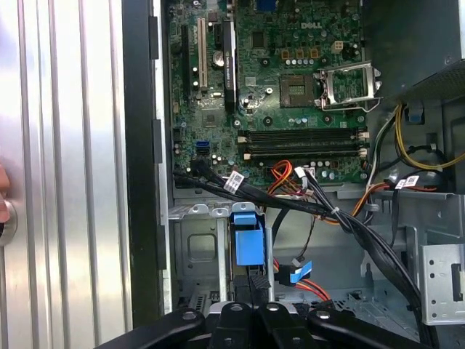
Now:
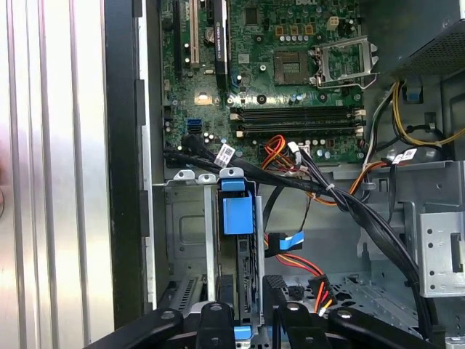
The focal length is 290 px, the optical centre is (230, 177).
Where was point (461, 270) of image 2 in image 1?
[461, 299]
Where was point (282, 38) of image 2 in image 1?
[288, 62]
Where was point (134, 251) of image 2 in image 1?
[152, 283]
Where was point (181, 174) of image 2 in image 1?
[195, 208]
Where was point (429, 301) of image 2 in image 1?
[430, 327]
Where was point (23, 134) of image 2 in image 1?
[35, 154]
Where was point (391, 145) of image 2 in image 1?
[393, 165]
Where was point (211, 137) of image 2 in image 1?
[219, 159]
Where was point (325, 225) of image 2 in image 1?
[329, 242]
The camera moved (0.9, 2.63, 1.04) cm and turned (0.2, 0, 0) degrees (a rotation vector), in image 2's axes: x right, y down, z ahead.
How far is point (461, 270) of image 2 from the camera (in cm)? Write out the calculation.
In image 1: (461, 299)
Lens distortion: small
Without the rotation = (461, 299) rotated by (-0.2, 0, 0) degrees = (461, 300)
Parallax in y = 300 - 270 = 30 px
Pixels from centre = 300 - 177 = 123 px
Depth = (focal length · move down - pixels from centre · move ahead) / parallax = (290 · 2.63 - 123 · 1.04) / 30 = (762.7 - 127.92) / 30 = 634.78 / 30 = 21.2 cm
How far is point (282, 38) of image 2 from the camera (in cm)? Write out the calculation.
In image 1: (288, 62)
Lens distortion: small
Without the rotation = (288, 62) rotated by (-0.2, 0, 0) degrees = (288, 63)
Parallax in y = 63 - 38 = 25 px
Pixels from centre = 63 - 177 = -114 px
Depth = (focal length · move down - pixels from centre · move ahead) / parallax = (290 · 2.63 - (-114) · 1.04) / 25 = (762.7 - (-118.56)) / 25 = 881.26 / 25 = 35.3 cm
